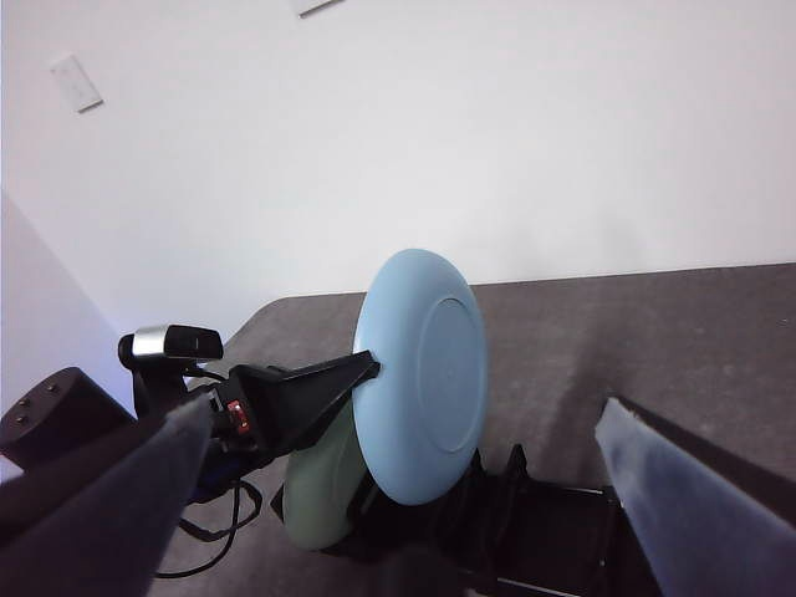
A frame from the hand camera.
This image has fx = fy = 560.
Operator: Moving forward 50cm along where it's aimed, does the hand stay short of the blue plate at (418, 416)? Format: JSON
Robot: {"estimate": false}
Operator: how far left or right do the fingers have to go to be in line with the blue plate at (418, 416)
(in cm) Format: JSON Count right as positive.
Robot: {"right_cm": 0.8}
Operator: Please tell me how far I should go up or down in the gripper's frame to center on the blue plate at (418, 416). (in cm) Format: JSON Count up as positive.
Robot: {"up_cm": -14.0}
